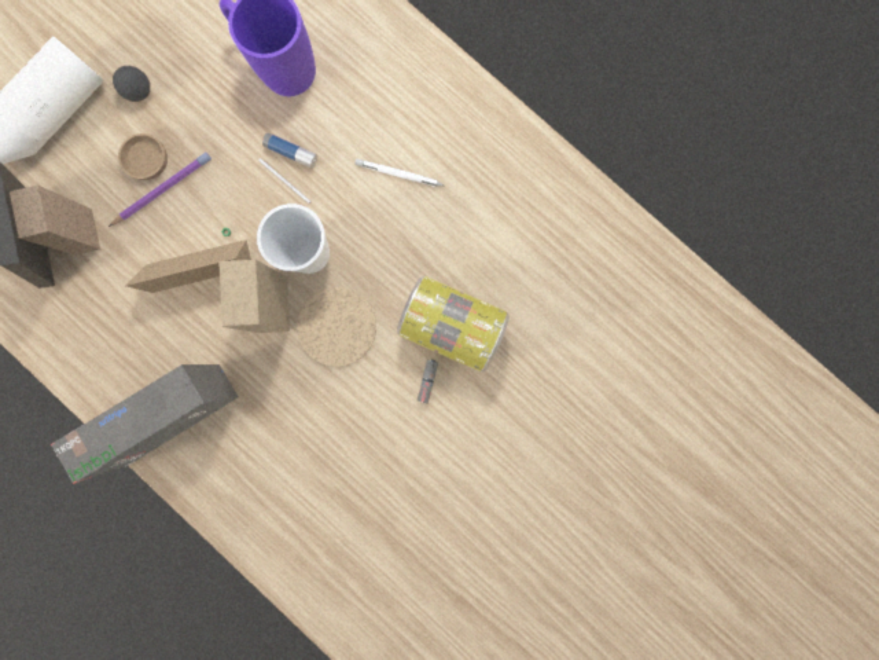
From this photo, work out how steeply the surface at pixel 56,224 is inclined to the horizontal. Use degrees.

90

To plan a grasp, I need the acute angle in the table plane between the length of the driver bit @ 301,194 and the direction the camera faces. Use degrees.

50

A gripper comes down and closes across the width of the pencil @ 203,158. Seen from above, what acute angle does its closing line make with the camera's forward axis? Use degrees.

36

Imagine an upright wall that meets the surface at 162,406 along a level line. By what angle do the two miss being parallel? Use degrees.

90

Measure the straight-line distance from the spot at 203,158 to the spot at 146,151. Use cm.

7.6

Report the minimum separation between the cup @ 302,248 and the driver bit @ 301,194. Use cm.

3.4

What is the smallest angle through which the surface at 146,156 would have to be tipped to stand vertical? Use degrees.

90

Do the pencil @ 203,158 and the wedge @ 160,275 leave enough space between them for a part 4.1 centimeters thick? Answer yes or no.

yes

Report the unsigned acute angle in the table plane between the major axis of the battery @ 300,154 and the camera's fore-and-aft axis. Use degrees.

66

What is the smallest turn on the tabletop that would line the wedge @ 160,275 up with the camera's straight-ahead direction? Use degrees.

75

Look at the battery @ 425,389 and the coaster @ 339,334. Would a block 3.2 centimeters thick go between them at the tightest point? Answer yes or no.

yes

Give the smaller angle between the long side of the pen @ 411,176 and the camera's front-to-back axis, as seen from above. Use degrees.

75

